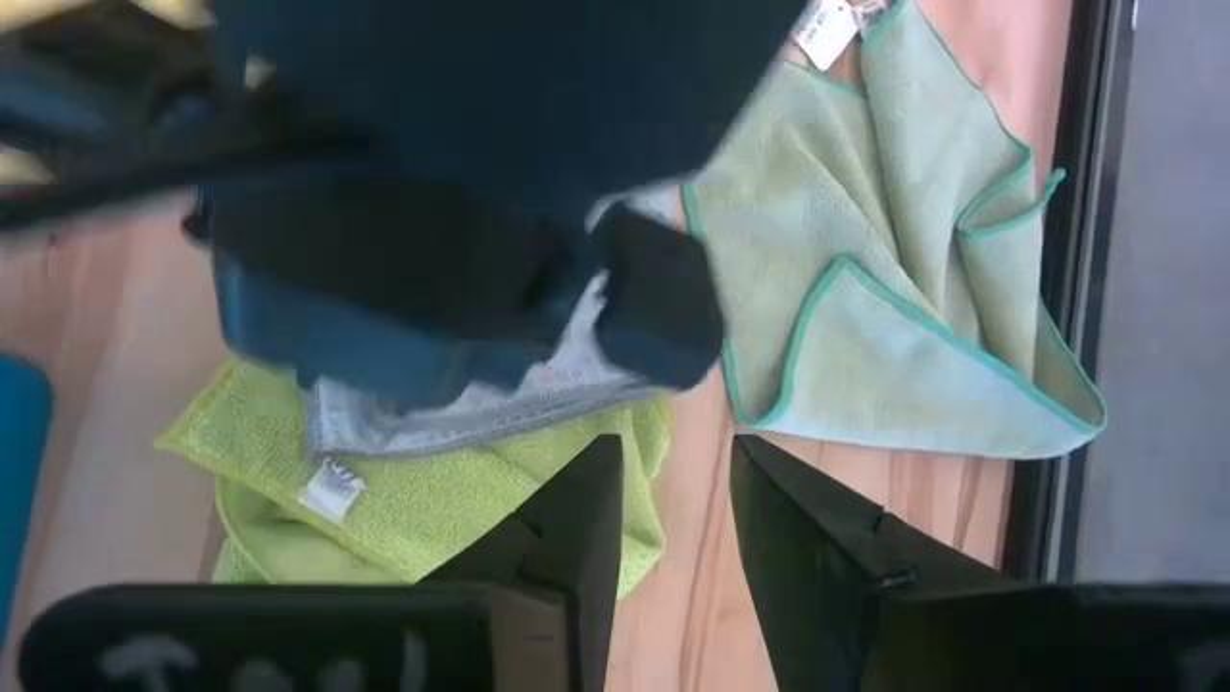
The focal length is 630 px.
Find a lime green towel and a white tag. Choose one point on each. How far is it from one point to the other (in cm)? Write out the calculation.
Lime green towel: at (437, 498), depth ≈ 28.3 cm
White tag: at (335, 487), depth ≈ 26.5 cm
Offset in the image plane ≈ 3.9 cm
Depth offset = 28.3 - 26.5 = 1.8 cm
Distance = √(offset in the image plane² + depth offset²) = √(3.9² + 1.8²) = 4.3 cm
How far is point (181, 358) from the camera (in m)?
0.265
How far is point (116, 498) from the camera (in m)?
0.257
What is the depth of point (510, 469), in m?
0.300
